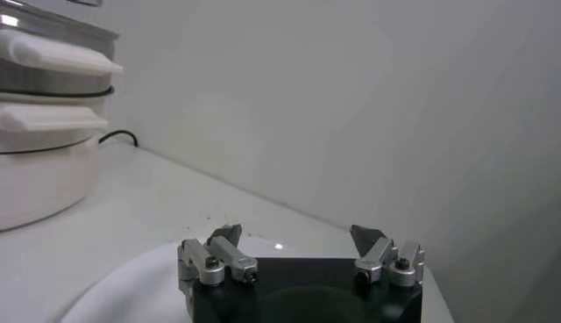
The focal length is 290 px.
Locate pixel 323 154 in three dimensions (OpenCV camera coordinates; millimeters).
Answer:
(70, -16, 516)

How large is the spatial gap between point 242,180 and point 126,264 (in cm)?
32.3

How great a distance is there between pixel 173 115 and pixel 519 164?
61.4 cm

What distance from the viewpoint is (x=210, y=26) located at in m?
0.543

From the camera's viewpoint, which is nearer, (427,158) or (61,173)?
(61,173)

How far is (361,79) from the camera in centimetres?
47.1

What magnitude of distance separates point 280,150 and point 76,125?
0.328 meters

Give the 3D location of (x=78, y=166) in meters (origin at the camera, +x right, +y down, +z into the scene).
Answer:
(-0.243, 0.004, 0.337)

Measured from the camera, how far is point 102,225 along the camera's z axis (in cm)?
34.9

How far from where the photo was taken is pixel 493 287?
0.476 metres

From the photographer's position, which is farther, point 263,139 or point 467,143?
point 263,139

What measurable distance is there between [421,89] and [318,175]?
220 millimetres

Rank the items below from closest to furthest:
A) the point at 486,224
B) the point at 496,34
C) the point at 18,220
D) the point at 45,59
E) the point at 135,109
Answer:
the point at 45,59 < the point at 18,220 < the point at 496,34 < the point at 486,224 < the point at 135,109

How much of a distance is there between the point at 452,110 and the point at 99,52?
18.91 inches

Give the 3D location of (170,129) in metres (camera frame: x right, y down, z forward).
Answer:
(-0.237, -0.070, 0.600)

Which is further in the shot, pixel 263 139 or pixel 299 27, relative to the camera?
pixel 263 139

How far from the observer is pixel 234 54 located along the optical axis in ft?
1.761

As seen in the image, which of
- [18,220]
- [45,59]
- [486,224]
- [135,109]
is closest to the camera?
[45,59]

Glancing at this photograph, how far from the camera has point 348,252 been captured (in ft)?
1.534

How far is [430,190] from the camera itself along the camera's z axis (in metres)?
0.473

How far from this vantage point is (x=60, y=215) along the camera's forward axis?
0.340 m

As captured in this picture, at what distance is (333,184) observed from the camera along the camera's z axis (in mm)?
522

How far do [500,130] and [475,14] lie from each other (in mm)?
172
